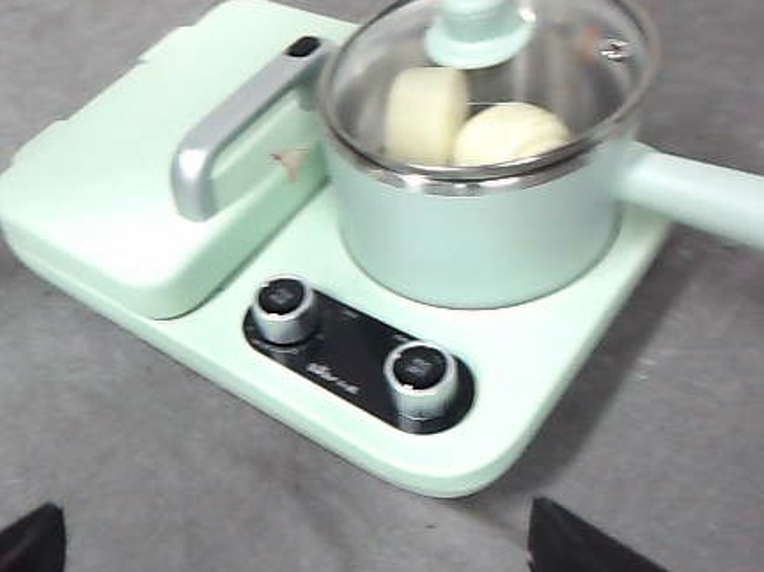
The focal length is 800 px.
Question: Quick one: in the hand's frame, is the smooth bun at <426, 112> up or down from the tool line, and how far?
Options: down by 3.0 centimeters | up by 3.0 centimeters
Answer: up by 3.0 centimeters

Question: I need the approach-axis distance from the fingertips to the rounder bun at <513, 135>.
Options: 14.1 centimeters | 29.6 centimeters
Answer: 29.6 centimeters

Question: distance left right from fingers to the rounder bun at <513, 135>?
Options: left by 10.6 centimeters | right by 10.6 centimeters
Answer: right by 10.6 centimeters

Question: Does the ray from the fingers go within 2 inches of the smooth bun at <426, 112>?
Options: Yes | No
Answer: No

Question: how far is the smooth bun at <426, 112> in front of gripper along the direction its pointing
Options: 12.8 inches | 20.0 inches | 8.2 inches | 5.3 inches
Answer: 12.8 inches

